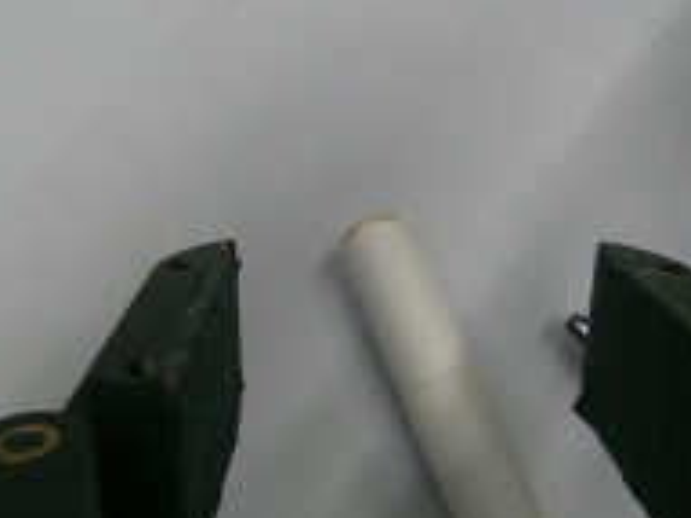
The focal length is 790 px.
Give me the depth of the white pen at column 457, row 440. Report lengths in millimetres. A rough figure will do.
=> about 121 mm
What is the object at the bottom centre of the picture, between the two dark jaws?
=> A white, pen-like cylinder
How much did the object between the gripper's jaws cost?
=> The photo can't show what it cost.
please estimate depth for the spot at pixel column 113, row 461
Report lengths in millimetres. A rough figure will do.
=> about 70 mm
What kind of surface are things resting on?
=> A plain, whitish surface
